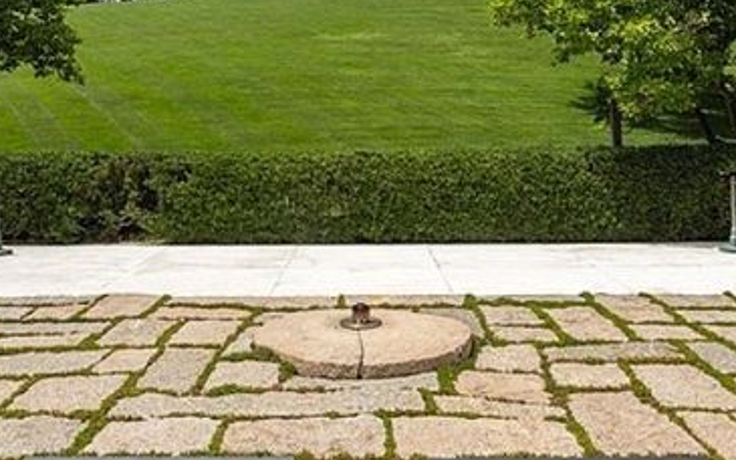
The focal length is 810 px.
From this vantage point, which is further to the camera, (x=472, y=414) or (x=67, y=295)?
(x=67, y=295)

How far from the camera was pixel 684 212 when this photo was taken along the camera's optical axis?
11.9 m

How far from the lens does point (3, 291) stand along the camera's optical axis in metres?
8.43

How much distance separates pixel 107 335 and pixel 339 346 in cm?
207

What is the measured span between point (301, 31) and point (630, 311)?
26603 millimetres

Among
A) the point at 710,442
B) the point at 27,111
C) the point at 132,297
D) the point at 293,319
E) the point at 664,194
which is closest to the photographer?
the point at 710,442

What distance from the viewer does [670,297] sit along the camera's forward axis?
7.87 meters

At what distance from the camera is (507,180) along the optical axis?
467 inches

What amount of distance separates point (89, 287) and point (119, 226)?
378cm

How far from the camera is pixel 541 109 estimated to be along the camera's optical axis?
21.4 m

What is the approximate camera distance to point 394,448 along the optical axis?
4.06 meters

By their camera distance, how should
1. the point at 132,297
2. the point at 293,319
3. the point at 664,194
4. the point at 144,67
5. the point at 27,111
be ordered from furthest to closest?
the point at 144,67
the point at 27,111
the point at 664,194
the point at 132,297
the point at 293,319

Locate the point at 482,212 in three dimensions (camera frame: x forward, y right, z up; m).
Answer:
(11.94, 1.68, 0.25)

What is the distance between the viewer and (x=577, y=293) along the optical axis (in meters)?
8.13

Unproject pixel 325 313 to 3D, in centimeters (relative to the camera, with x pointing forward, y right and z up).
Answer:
(659, -34, -68)

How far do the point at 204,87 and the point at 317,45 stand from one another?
21.6 ft

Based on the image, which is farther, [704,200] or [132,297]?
[704,200]

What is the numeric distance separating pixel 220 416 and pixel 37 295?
4.46 m

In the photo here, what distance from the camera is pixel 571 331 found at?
648 centimetres

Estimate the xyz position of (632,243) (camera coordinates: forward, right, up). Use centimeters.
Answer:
(1187, 384, -19)

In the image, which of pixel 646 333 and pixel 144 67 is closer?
pixel 646 333

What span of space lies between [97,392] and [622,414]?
3.09m

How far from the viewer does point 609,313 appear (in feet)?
23.5
